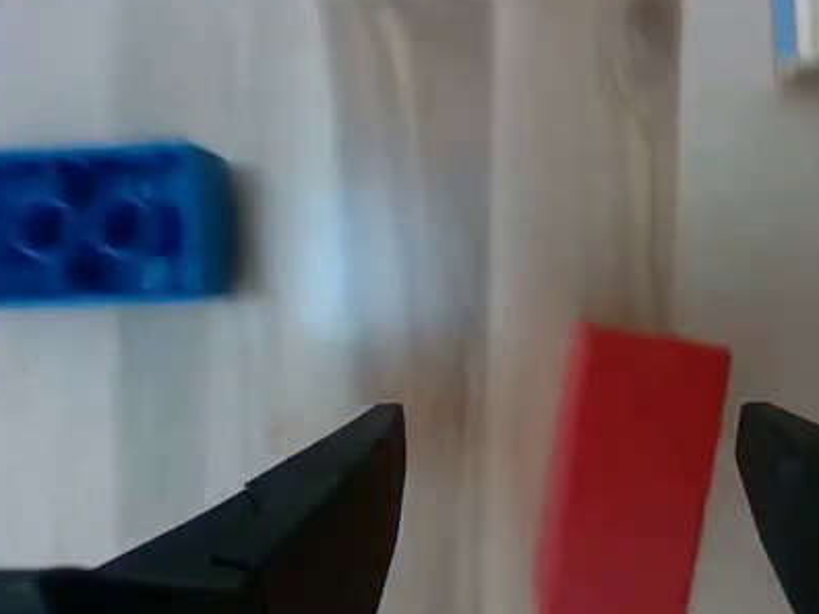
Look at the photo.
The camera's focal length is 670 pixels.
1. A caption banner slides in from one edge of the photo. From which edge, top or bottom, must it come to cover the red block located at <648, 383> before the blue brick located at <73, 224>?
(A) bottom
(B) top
A
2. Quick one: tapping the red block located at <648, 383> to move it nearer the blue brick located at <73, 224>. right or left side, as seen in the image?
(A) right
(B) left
A
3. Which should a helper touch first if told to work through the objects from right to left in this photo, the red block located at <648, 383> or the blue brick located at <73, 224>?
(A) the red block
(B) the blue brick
A
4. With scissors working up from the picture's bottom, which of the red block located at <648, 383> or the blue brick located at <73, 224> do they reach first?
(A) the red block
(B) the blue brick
A
